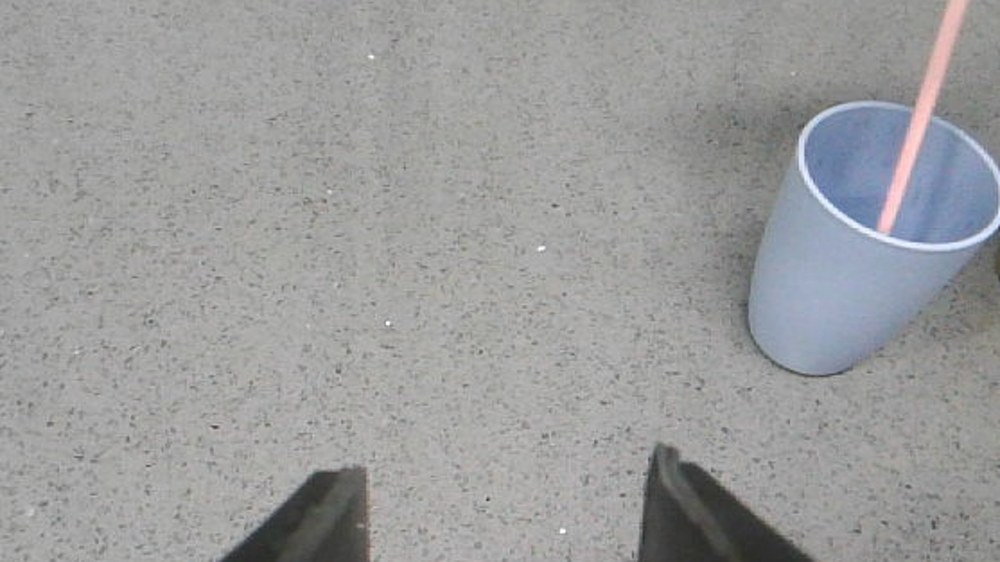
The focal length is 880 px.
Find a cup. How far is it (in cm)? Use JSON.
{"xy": [835, 284], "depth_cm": 33.8}
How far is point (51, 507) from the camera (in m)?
0.339
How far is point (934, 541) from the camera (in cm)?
36.1
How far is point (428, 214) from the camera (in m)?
0.444
